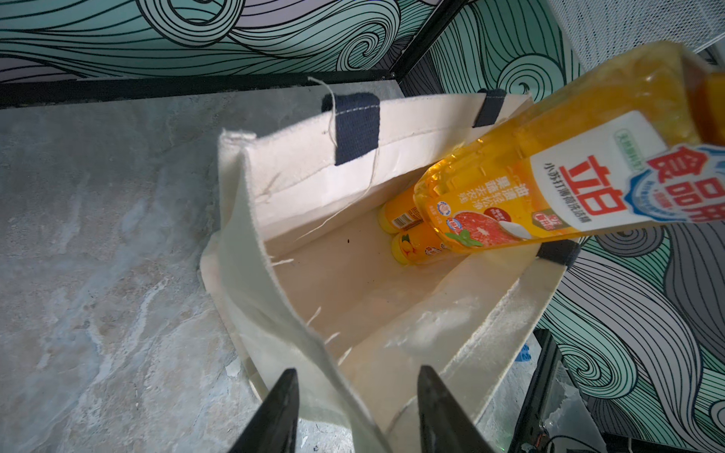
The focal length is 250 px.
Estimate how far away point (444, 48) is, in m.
0.584
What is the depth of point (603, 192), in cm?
14.9
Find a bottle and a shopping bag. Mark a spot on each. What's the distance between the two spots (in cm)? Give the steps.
Bottle: pixel (610, 156), depth ~ 13.8 cm
Shopping bag: pixel (336, 168), depth ~ 15.2 cm
Offset in the image plane ~ 15.1 cm
Depth offset = 15.2 - 13.8 = 1.4 cm
Straight-line distance = sqrt(offset in the image plane**2 + depth offset**2) = sqrt(15.1**2 + 1.4**2) = 15.2 cm
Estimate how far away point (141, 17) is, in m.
0.277
